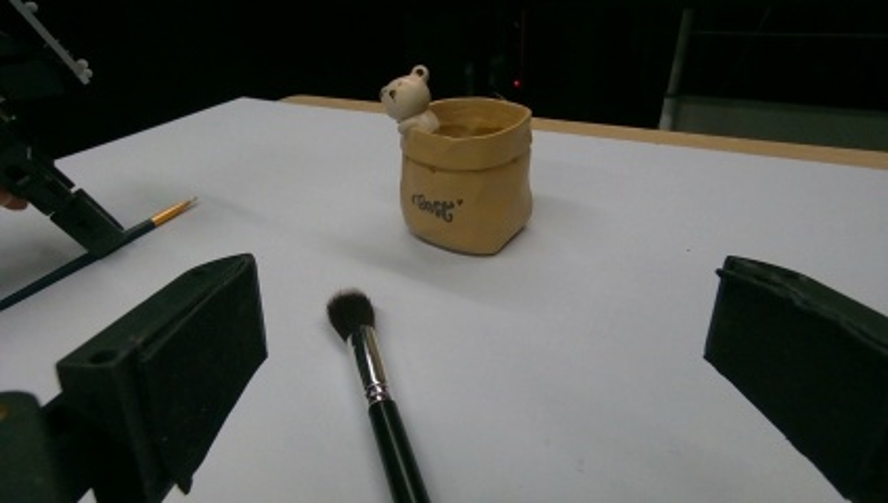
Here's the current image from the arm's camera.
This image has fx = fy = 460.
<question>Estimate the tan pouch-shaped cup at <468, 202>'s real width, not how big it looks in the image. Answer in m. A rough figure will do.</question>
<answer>I'd estimate 0.07 m.</answer>
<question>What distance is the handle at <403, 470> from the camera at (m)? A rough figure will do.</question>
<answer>The camera is 0.16 m from the handle at <403, 470>.</answer>
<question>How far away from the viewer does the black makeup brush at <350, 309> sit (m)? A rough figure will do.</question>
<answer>0.22 m, roughly.</answer>
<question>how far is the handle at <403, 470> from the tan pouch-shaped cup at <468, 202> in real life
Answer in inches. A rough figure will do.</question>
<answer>About 6 in.</answer>
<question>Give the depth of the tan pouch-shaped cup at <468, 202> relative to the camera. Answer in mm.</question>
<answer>257 mm, roughly.</answer>
